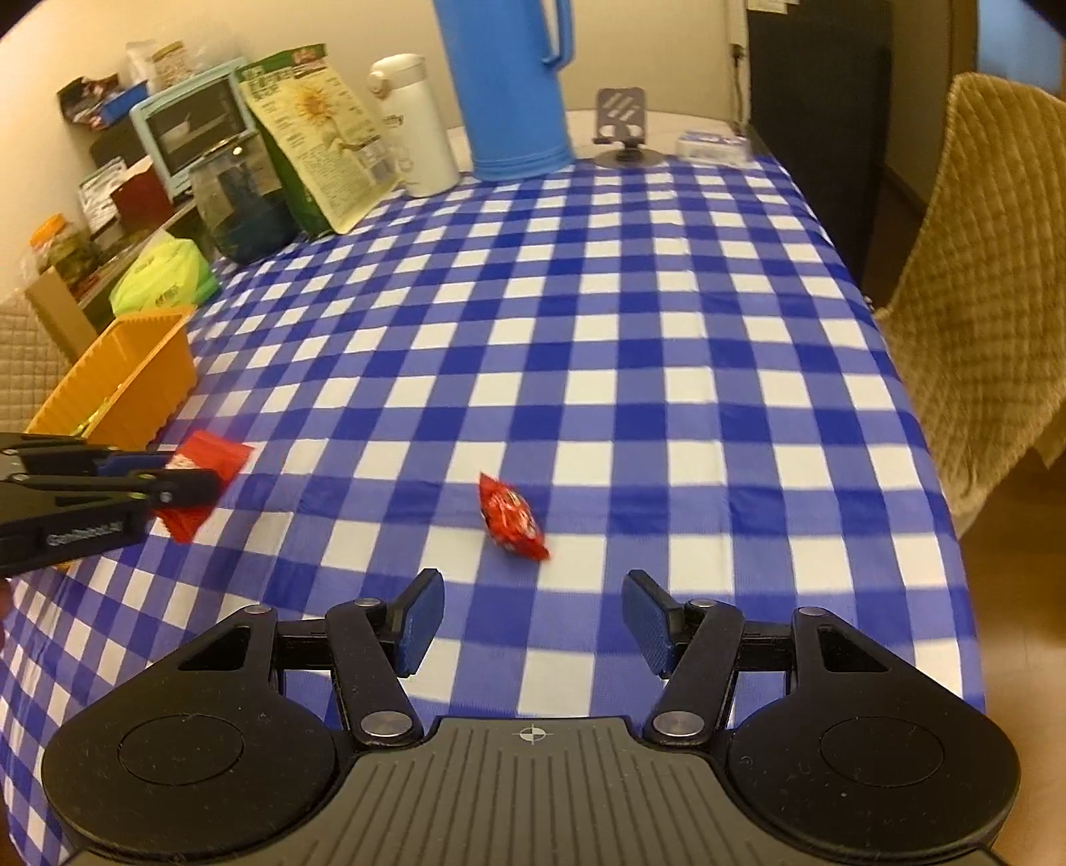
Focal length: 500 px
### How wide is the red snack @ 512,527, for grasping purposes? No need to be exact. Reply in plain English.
For the red snack @ 512,527, the width is 21 millimetres.

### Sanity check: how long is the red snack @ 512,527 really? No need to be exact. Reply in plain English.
The estimated length of the red snack @ 512,527 is 43 millimetres.

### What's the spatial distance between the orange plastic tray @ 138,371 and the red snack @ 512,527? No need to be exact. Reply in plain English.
The Euclidean distance from the orange plastic tray @ 138,371 to the red snack @ 512,527 measures 323 millimetres.

